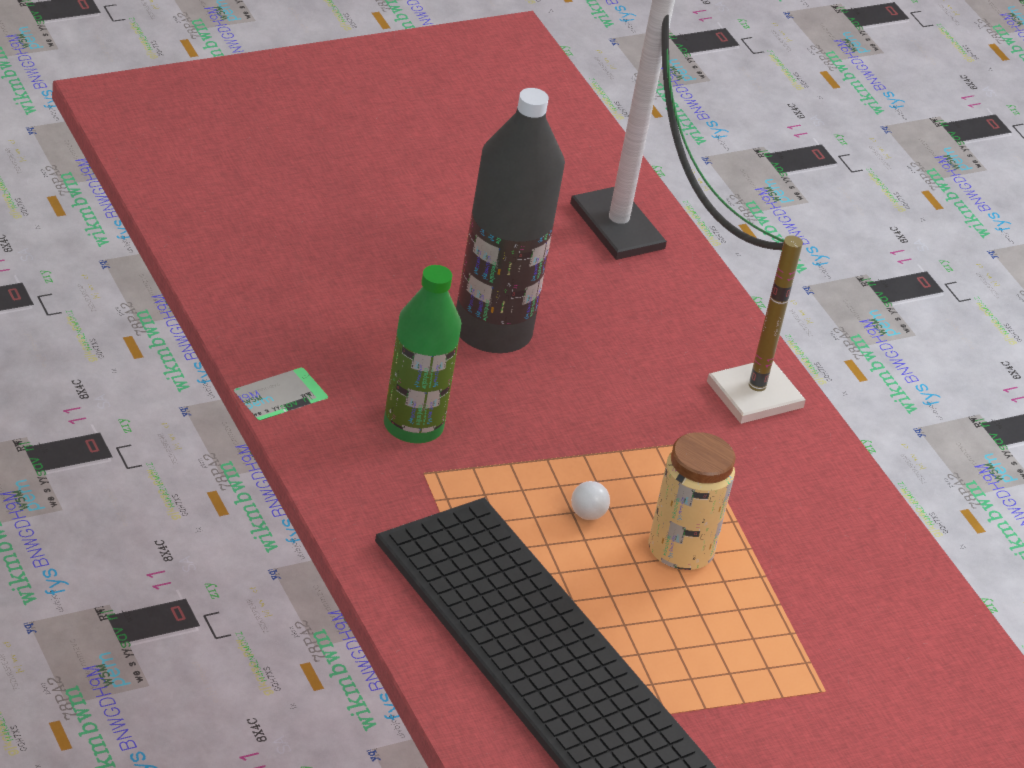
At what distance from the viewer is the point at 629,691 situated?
9.839 ft

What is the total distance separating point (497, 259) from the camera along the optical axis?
330.2 cm

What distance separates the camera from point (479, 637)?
119.14 inches

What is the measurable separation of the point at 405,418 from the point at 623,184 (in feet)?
1.510

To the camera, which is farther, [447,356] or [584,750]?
[447,356]

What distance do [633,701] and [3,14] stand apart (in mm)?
2260

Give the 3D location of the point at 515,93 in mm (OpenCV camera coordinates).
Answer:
(4, -350, 3758)

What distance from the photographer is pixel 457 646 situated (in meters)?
3.038

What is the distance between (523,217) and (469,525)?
34.3 cm

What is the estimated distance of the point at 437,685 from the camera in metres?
2.994

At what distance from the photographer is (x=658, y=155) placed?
4.824 m

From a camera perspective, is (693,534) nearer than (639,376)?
Yes

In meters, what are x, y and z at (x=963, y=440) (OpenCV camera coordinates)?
(0.637, 0.080, 4.406)

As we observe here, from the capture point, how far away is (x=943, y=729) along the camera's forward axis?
3.045m

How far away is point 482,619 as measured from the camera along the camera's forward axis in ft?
9.991

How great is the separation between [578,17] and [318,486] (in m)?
2.049

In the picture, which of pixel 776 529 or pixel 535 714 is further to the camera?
pixel 776 529
